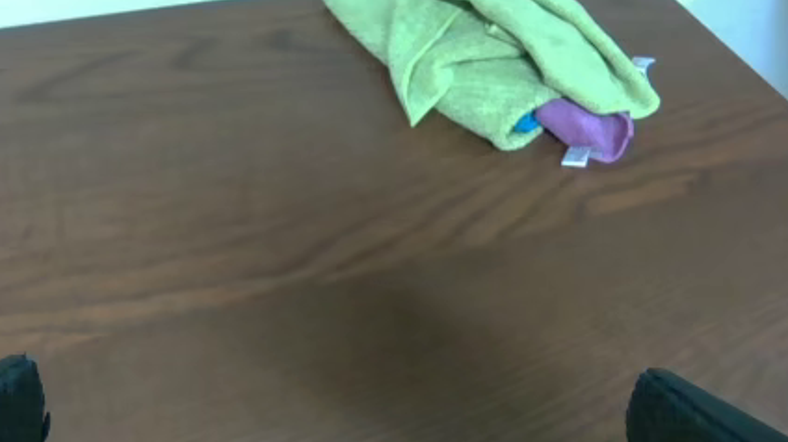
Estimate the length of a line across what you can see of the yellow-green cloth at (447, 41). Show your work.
Real span ≈ 31.5 cm
Edge pixels: (330, 10), (659, 99)
Span in pixels = √((659 - 330)² + (99 - 10)²) = 341 px
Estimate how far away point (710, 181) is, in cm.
50.3
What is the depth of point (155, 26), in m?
0.590
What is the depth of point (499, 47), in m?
0.497
